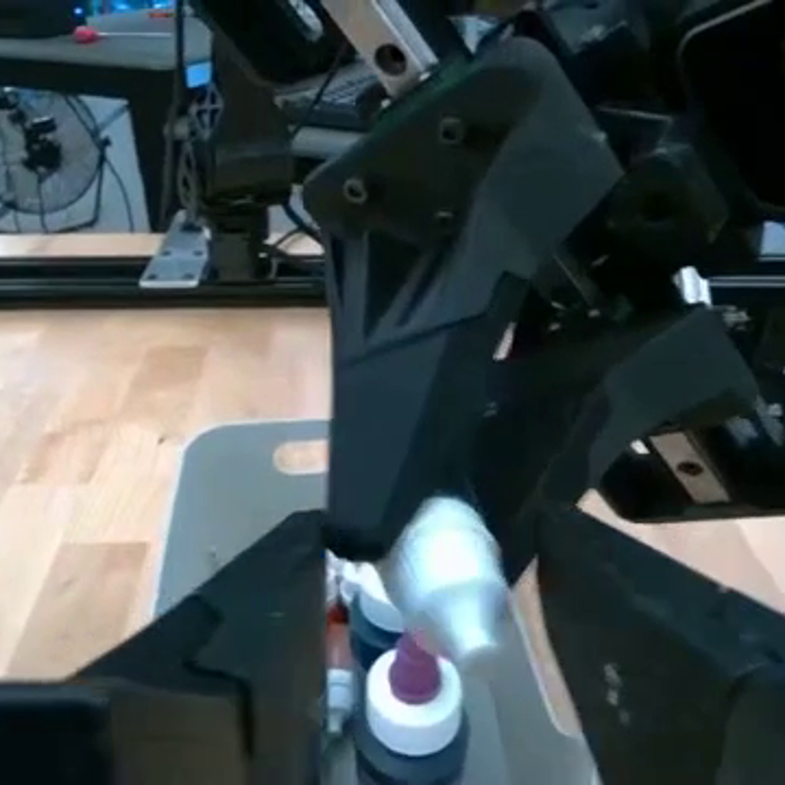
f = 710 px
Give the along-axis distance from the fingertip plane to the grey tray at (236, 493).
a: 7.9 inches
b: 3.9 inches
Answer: a
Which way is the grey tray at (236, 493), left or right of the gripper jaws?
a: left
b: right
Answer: a
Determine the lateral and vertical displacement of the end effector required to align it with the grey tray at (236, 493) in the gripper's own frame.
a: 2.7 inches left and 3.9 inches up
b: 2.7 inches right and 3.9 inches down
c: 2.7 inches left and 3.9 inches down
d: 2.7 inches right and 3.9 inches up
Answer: c
